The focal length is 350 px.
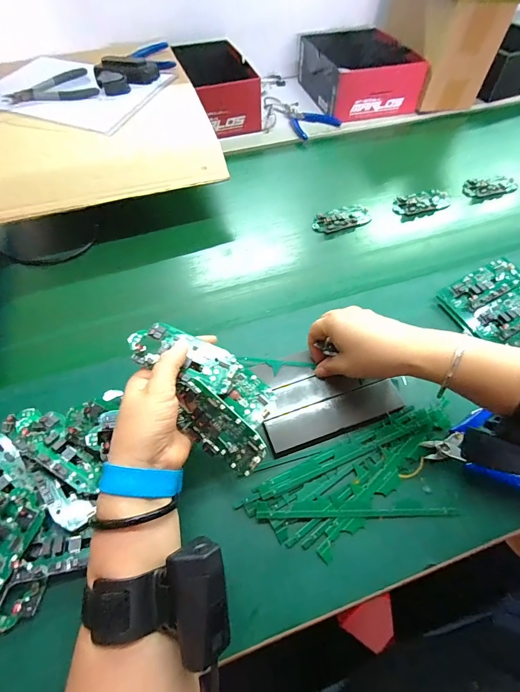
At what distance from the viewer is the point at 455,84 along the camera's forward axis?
0.705 m

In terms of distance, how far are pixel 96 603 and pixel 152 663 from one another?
0.052 metres

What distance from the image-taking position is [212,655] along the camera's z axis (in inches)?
8.84

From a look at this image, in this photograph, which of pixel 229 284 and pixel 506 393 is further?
pixel 229 284

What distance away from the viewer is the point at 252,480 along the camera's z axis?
344 millimetres

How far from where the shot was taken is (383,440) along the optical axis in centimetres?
35.9

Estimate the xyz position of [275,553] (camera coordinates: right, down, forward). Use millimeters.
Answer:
(14, 184, 310)

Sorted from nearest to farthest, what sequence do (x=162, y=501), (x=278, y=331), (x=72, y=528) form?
1. (x=162, y=501)
2. (x=72, y=528)
3. (x=278, y=331)

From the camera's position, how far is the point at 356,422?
1.208ft

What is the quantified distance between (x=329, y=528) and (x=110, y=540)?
0.185 m

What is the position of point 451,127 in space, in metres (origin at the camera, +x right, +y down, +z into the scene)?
(0.420, -0.481, 0.772)

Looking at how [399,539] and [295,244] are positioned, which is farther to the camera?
[295,244]

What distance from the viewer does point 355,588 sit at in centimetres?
30.0

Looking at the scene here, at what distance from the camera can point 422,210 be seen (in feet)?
1.857

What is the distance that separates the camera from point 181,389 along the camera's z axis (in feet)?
0.975

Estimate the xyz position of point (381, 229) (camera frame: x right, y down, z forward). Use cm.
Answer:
(19.4, -18.6, 56.2)

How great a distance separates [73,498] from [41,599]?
0.253 ft

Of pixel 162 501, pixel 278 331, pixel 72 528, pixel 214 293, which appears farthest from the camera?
pixel 214 293

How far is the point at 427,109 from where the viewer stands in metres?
0.732

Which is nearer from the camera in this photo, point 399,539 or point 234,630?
point 234,630

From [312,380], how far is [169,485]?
18.8cm

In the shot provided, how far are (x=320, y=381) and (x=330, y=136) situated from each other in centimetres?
57.4

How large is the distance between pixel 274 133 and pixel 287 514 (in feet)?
2.315
